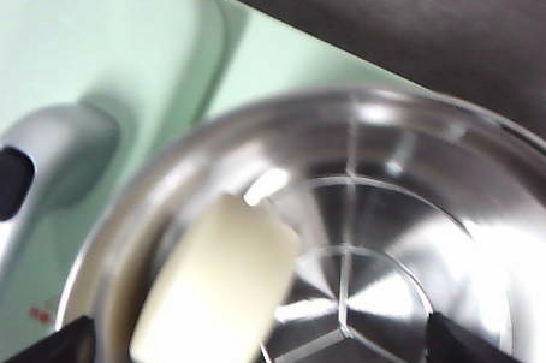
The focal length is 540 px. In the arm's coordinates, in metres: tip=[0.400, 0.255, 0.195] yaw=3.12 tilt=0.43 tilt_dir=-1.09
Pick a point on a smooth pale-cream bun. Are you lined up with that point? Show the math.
Smooth pale-cream bun: pixel (214, 297)
Where the gripper would land: (287, 306)
Offset right in the picture ≈ -0.019 m
Offset up in the picture ≈ 0.004 m
Picture right, in the arm's axes = (cos(yaw), sin(yaw)) = (cos(3.12), sin(3.12)) = (-1.000, 0.022)
Picture up, in the arm's axes = (-sin(yaw), cos(yaw)) = (-0.022, -1.000)
Move = offset right · picture right + offset up · picture up = -0.019 · (-1.000, 0.022) + 0.004 · (-0.022, -1.000) = (0.019, -0.004) m
Goal = tip + move = (0.400, 0.255) + (0.019, -0.004) = (0.419, 0.251) m
Distance to move = √(0.019² + (-0.004)²) = 0.019 m
Lined up (within 0.02 m)? 0.019 < 0.02, so yes
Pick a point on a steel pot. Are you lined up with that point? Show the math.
Steel pot: pixel (395, 277)
Where the gripper would land: (287, 306)
Offset right in the picture ≈ 0.032 m
Offset up in the picture ≈ 0.006 m
Picture right, in the arm's axes = (cos(yaw), sin(yaw)) = (cos(3.12), sin(3.12)) = (-1.000, 0.022)
Picture up, in the arm's axes = (-sin(yaw), cos(yaw)) = (-0.022, -1.000)
Move = offset right · picture right + offset up · picture up = 0.032 · (-1.000, 0.022) + 0.006 · (-0.022, -1.000) = (-0.032, -0.005) m
Goal = tip + move = (0.400, 0.255) + (-0.032, -0.005) = (0.368, 0.250) m
Distance to move = √((-0.032)² + (-0.005)²) = 0.032 m
Lined up (within 0.02 m)? 0.032 ≥ 0.02, so no
